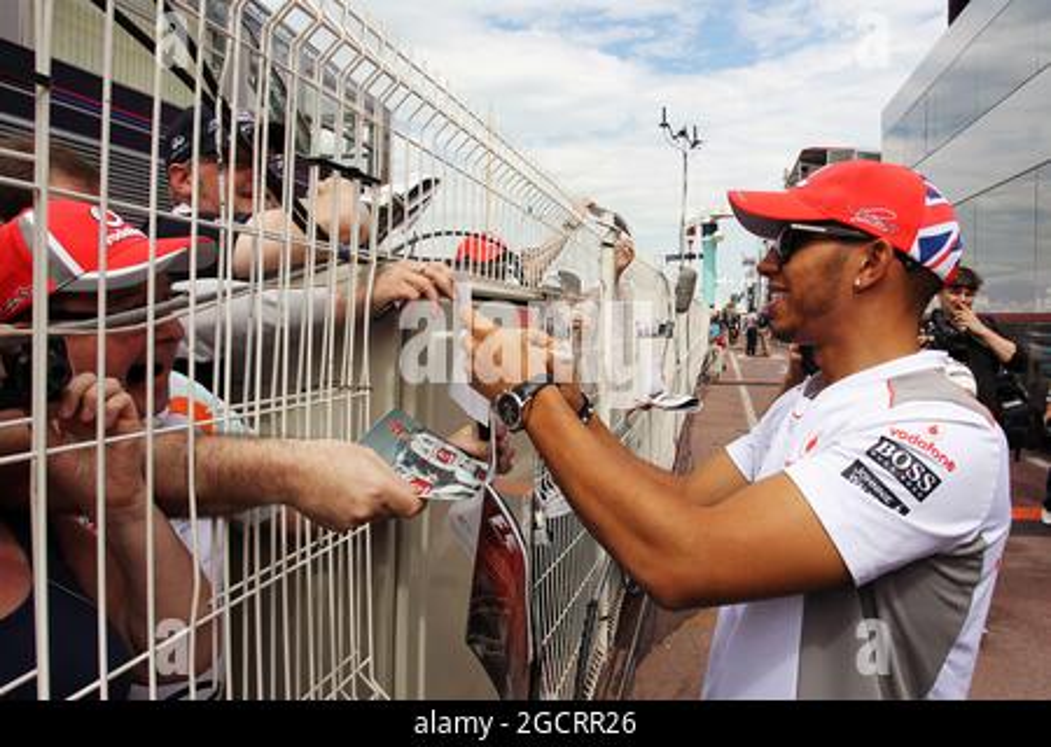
Query: what is distance of the red baseball cap near 862,211 to the camera
(A) 265 cm
(B) 75 cm
(C) 141 cm
Result: (C) 141 cm
Query: how far is the white team polo shirt near 884,533 from the man in red cap near 818,470 in real life
(A) 19 cm
(B) 9 cm
(C) 5 cm
(D) 2 cm
Result: (B) 9 cm
Query: nearer the camera? the white team polo shirt near 884,533 or the spot at 31,407
(A) the white team polo shirt near 884,533
(B) the spot at 31,407
Result: (B) the spot at 31,407
Query: The man in red cap near 818,470: more than 300 cm from the lens or not?
(A) Yes
(B) No
Result: (B) No
Query: distance from camera to the spot at 844,631?
(A) 215 cm
(B) 130 cm
Result: (B) 130 cm
Query: What's the depth to the spot at 166,631?
(A) 228 cm
(B) 113 cm
(C) 56 cm
Result: (B) 113 cm
Query: What's the depth to the spot at 85,89?
(A) 32 cm
(B) 69 cm
(C) 147 cm
Result: (C) 147 cm
Query: Kindly provide the distance between the spot at 844,631 and the red baseball cap near 862,211.
(A) 50 cm
(B) 8 cm
(C) 14 cm
(D) 27 cm
Result: (A) 50 cm
